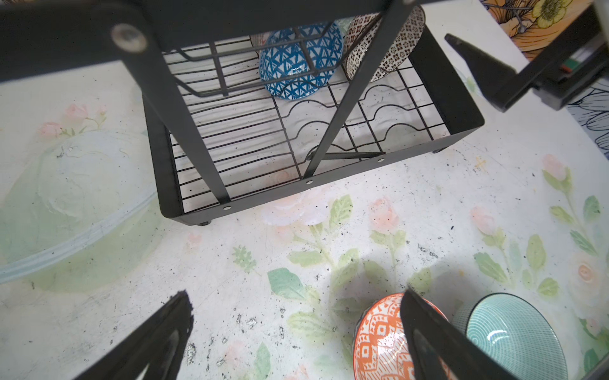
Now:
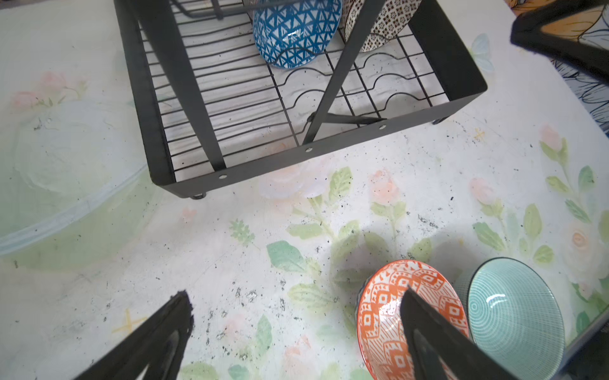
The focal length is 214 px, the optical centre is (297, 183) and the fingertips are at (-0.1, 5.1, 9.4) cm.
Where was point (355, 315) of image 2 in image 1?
[353, 346]
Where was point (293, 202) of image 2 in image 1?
[294, 229]
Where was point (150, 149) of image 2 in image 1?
[160, 179]
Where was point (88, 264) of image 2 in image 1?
[98, 287]
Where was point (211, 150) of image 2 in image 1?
[215, 187]
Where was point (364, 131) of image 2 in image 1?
[363, 164]
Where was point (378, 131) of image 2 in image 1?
[377, 163]
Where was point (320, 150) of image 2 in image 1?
[321, 181]
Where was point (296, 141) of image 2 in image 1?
[298, 171]
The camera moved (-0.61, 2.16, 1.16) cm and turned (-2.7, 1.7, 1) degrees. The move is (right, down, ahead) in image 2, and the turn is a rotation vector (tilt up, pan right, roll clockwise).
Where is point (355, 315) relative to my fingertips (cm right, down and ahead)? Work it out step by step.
Same point in image 1: (353, 346)
Lens distortion: small, but non-square pixels can throw off triangulation
Depth by eye ≈ 20.7 cm
Right of the camera ≈ 5.7 cm
Down from the camera ≈ 12.1 cm
Offset = (right, down, depth) - fingertips = (5.7, 12.1, 20.7) - (-0.1, 5.1, 9.4) = (5.8, 7.0, 11.3) cm
Would closing now pinch that exact spot? no
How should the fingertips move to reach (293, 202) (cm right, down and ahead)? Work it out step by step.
Same point in image 1: (294, 229)
Lens distortion: small, but non-square pixels can throw off triangulation
Depth by eye ≈ 27.9 cm
Right of the camera ≈ -0.5 cm
Down from the camera ≈ 2.3 cm
Offset = (right, down, depth) - fingertips = (-0.5, 2.3, 27.9) - (-0.1, 5.1, 9.4) = (-0.4, -2.8, 18.5) cm
Would closing now pinch that exact spot? no
